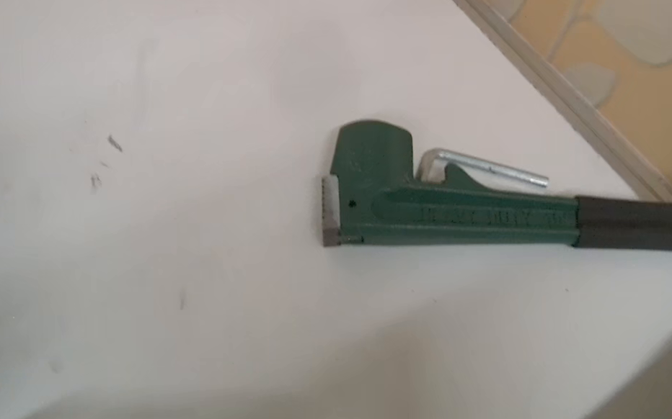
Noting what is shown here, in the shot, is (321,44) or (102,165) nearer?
(102,165)

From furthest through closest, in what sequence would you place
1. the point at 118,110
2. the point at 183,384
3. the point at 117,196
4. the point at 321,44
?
the point at 321,44, the point at 118,110, the point at 117,196, the point at 183,384

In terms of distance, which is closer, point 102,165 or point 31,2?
point 102,165

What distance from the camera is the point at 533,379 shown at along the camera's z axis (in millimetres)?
201

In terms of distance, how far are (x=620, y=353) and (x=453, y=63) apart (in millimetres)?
197

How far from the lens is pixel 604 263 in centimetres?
23.3

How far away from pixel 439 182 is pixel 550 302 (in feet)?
0.24

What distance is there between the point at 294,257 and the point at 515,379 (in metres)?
0.11

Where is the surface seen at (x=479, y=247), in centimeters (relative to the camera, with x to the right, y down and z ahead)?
(7.2, 1.7, 23.6)

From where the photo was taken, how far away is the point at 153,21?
0.34 metres

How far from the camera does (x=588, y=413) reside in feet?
0.63

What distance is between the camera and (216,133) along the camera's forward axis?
11.00 inches

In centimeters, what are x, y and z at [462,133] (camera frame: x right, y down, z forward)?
(7.7, -4.2, 28.6)

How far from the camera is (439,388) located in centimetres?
20.1

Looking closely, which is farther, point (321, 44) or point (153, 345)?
point (321, 44)

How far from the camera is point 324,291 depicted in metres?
0.23

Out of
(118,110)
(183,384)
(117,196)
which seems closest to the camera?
(183,384)

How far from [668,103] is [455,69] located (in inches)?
4.95

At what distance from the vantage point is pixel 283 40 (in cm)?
32.8

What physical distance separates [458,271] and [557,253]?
0.05 meters

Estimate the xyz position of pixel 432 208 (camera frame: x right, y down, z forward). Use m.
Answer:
(0.048, 0.000, 0.233)

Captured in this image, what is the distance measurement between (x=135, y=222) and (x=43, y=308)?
52 millimetres

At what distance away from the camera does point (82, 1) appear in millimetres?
352
